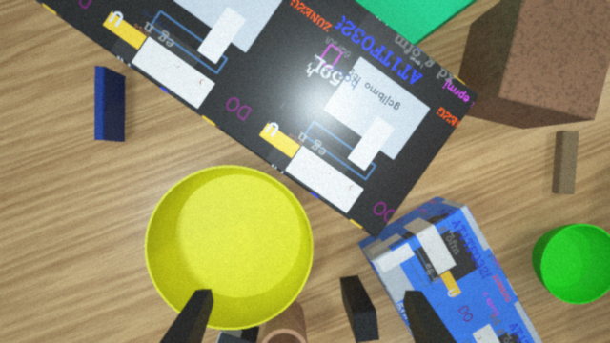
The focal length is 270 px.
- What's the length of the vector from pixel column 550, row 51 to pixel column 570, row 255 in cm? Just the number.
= 17.8
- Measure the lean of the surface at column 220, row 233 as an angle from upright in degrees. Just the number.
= 90
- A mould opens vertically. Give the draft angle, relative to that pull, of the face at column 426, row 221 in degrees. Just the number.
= 0
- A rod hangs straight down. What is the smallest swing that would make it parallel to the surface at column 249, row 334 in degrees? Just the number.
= 0
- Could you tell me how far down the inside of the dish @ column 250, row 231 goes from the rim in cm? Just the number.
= 3.0
